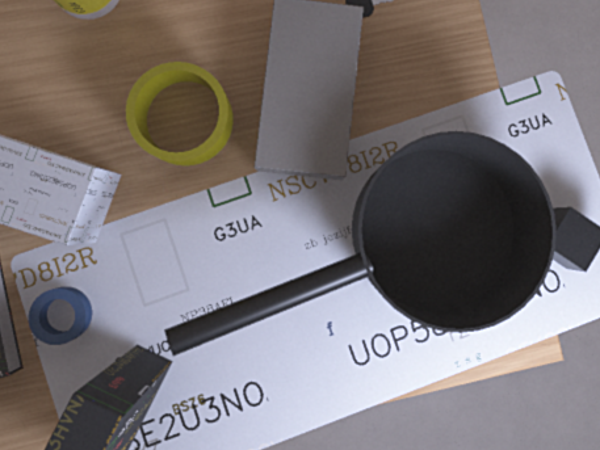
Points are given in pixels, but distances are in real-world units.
How far from the spot at (286, 176) is the spot at (126, 392)? 24.4 cm
How far is the spot at (297, 85) from me, looking through this camera? 57.8 cm
The box located at (309, 88): how much farther than the spot at (126, 392)? 8.3 cm
Depth of the spot at (196, 408) from the viewer? 62.6 cm
